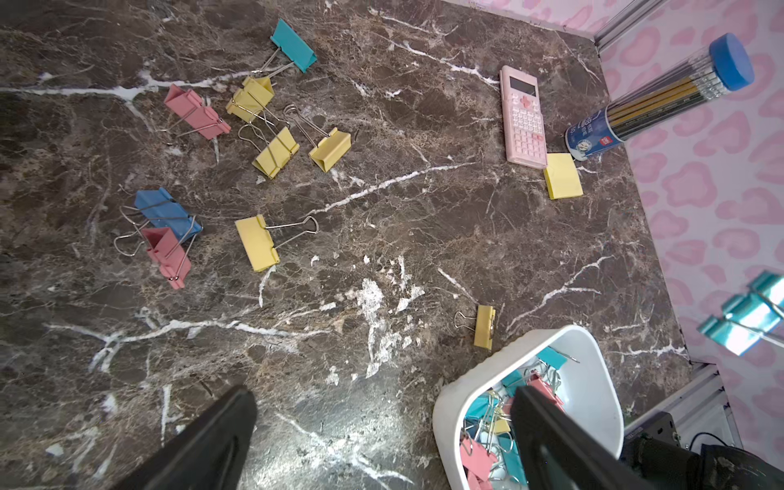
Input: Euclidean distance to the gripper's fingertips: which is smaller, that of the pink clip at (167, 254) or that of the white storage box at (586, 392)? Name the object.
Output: pink clip
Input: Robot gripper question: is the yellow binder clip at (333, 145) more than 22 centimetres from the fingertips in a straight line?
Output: Yes.
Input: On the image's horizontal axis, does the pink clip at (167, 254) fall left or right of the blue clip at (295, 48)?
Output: left
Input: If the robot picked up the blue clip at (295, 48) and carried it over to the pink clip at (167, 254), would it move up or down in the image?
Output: down
